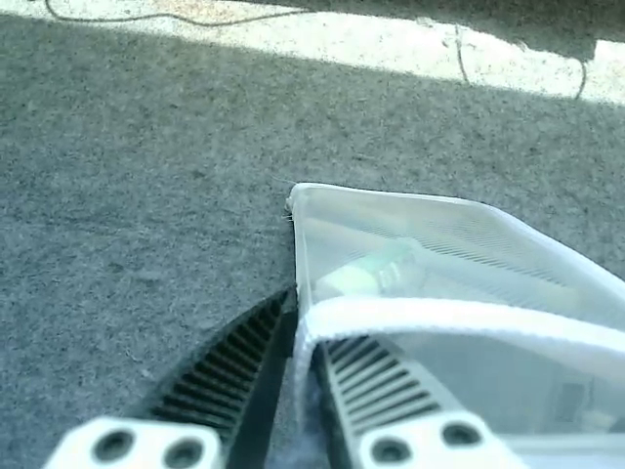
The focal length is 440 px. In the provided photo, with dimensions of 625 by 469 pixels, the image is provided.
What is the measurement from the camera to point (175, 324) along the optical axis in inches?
10.40

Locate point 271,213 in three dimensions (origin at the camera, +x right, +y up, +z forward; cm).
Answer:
(-2.5, 1.3, 28.8)

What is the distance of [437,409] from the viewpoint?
83 millimetres

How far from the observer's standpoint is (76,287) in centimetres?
26.4

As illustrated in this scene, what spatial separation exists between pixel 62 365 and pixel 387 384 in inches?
9.00

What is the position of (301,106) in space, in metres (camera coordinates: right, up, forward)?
(-0.007, 0.089, 0.310)

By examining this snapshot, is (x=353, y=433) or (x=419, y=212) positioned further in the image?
(x=419, y=212)

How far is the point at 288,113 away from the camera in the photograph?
1.009 feet

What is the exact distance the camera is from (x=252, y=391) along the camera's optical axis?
0.09 metres

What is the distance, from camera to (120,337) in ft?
0.85

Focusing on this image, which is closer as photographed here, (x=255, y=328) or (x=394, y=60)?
(x=255, y=328)

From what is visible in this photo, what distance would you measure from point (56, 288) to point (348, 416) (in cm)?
23.8

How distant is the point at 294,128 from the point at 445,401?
0.25 metres

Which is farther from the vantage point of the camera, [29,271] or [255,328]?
[29,271]

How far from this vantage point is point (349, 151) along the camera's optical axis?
0.30m

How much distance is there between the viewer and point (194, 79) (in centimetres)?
30.7

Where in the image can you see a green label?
(366,275)

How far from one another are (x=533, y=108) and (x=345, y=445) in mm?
322
